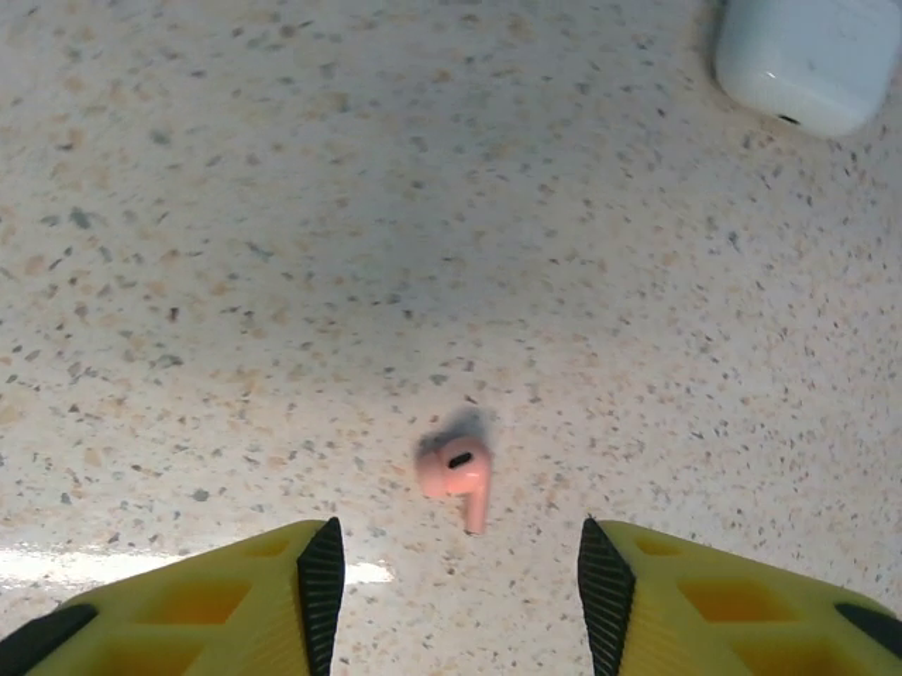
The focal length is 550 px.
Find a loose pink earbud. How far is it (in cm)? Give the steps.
Location: (455, 475)
Opposite edges: (420, 484), (489, 484)
Apparent span = 489 - 420 = 69 px
Physical span: about 2.0 cm
Distance from the camera = focal length * physical span / apparent span = 550 * 2.0 / 69 = 15.9 cm
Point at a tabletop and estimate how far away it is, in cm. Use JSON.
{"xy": [212, 211], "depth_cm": 13.6}
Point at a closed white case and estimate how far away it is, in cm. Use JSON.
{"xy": [806, 59], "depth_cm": 15.8}
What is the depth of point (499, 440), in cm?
16.8
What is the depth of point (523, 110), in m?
0.156
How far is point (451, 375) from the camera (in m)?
0.161
